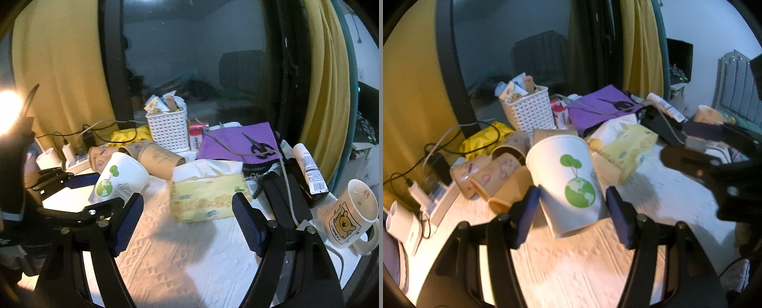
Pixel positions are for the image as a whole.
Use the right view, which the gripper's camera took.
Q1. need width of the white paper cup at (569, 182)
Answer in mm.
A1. 51

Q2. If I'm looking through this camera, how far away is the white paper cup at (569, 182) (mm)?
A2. 112

